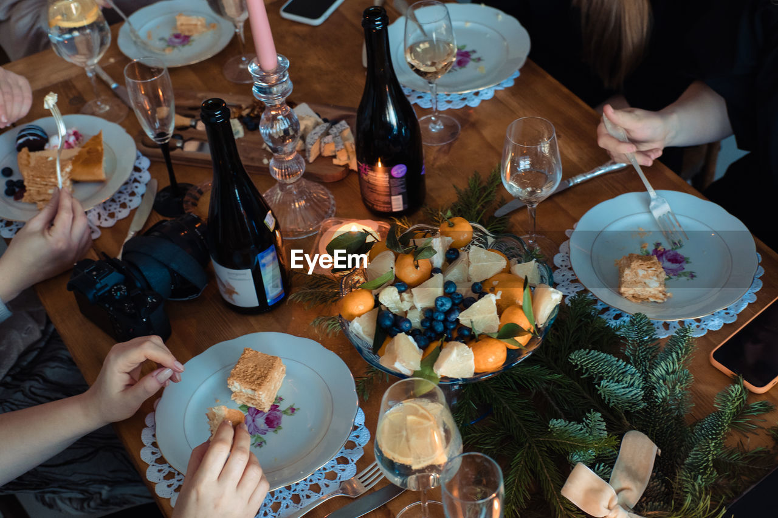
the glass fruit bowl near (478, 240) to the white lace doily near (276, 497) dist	0.40 metres
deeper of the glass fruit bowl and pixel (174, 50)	Pixel (174, 50)
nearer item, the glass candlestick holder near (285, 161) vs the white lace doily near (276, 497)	The white lace doily
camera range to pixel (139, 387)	1.19 metres
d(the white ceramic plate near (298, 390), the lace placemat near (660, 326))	0.47 metres
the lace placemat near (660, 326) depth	1.27 metres
